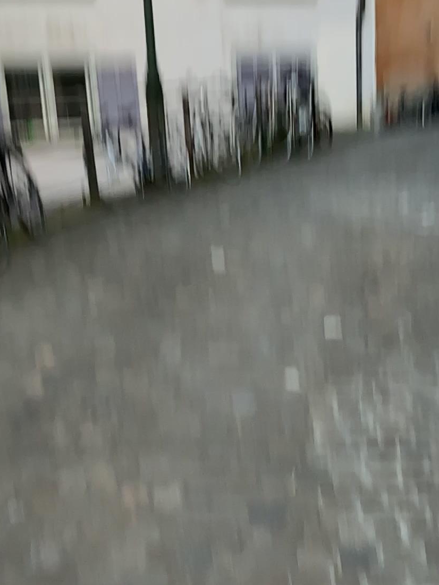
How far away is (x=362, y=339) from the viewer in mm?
3902

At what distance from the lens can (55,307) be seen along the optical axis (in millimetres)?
4524

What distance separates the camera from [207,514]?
2.47 m

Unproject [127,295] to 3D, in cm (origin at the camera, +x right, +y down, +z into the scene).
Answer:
(-51, 2, 469)

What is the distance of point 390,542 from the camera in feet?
7.48

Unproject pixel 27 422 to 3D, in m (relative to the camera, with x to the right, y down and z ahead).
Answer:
(-0.71, 0.48, 3.13)

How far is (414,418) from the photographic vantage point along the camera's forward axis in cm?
306

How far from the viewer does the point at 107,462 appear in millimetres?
2805

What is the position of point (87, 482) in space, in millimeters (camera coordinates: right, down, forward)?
(-417, 602, 2676)

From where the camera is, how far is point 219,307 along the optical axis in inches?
175

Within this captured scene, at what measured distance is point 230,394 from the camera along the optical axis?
333 centimetres

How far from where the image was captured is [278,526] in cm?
239
